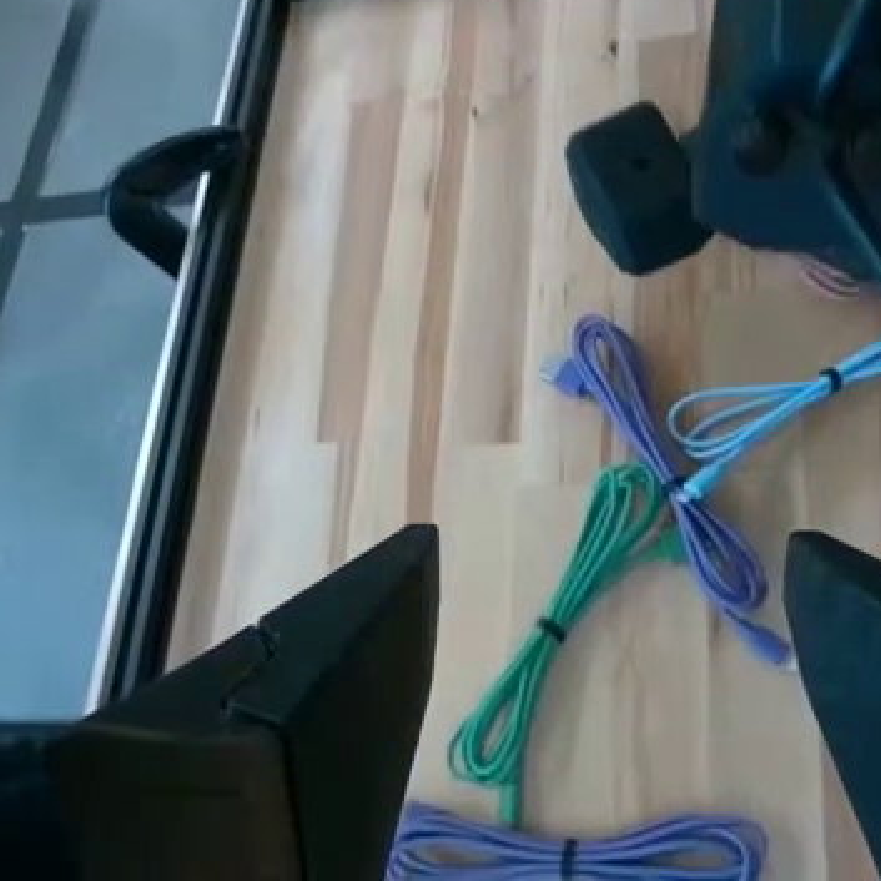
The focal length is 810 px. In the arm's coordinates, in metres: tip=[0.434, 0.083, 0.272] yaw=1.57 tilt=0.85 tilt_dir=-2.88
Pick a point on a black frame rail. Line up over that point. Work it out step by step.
Black frame rail: pixel (190, 358)
Where the gripper would land: (748, 757)
Offset right in the picture ~ -0.293 m
Offset up in the picture ~ 0.224 m
Picture right, in the arm's axes = (cos(yaw), sin(yaw)) = (cos(1.57), sin(1.57)) = (0.001, 1.000)
Picture up, in the arm's axes = (-sin(yaw), cos(yaw)) = (-1.000, 0.001)
Move = offset right * picture right + offset up * picture up = -0.293 * (0.001, 1.000) + 0.224 * (-1.000, 0.001) = (-0.224, -0.293) m
Goal = tip + move = (0.434, 0.083) + (-0.224, -0.293) = (0.210, -0.210) m
Distance to move = sqrt((-0.224)**2 + (-0.293)**2) = 0.369 m
Already lined up (within 0.02 m)? 0.369 >= 0.02, so no
